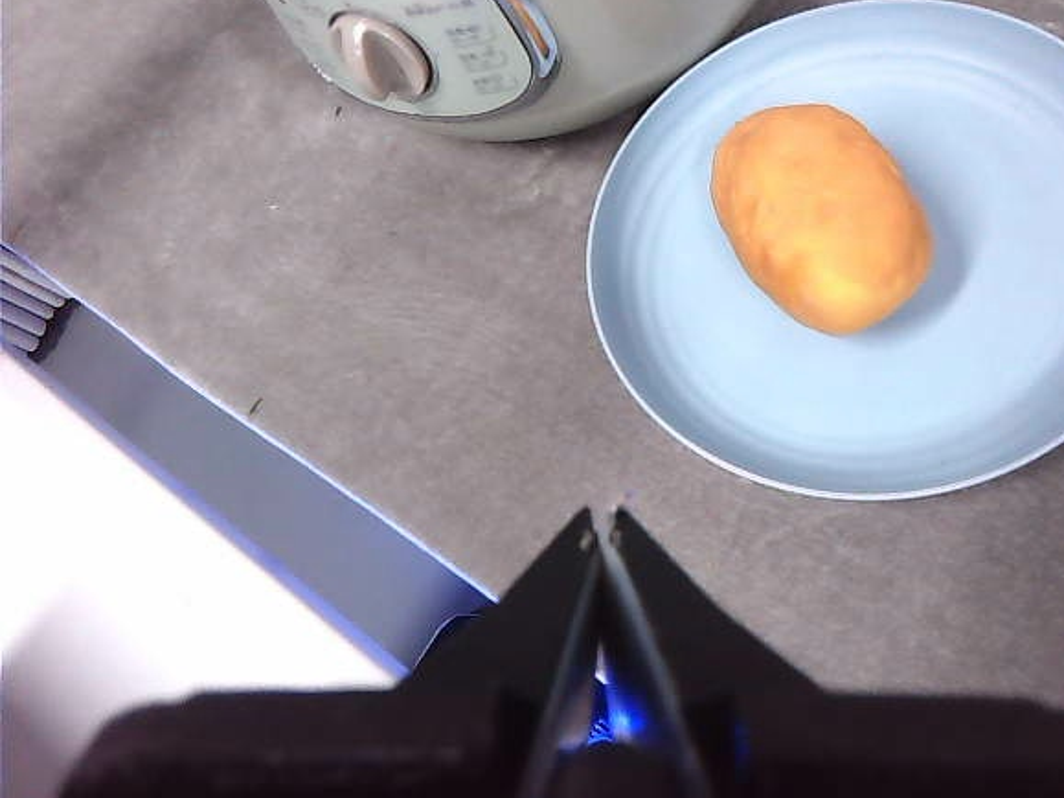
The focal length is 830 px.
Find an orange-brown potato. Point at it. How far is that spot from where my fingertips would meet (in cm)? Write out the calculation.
Where the fingertips would meet: at (602, 528), depth ≈ 13.4 cm
Orange-brown potato: at (822, 219), depth ≈ 26.5 cm
Ahead = object depth - fingertip depth = 26.5 - 13.4 = 13.1 cm
Right of the fingertips ≈ 7.0 cm
Down from the fingertips ≈ -7.3 cm
Total distance = √(ahead² + right² + down²) = √(13.1² + 7.0² + (-7.3)²) = 16.5 cm
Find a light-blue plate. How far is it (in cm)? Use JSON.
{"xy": [1035, 168], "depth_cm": 30.6}
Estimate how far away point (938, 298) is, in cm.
30.0
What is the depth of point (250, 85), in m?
0.456
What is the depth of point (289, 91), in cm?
44.6
